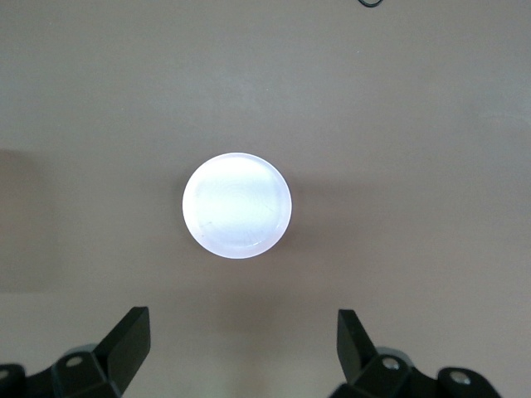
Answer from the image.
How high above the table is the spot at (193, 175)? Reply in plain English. Its height is 0.022 meters.
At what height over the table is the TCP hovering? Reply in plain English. The drop is 0.403 meters.
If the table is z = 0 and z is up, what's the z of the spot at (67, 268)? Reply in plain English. It's 0.000 meters up.
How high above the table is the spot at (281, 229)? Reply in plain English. It's 0.016 meters up.
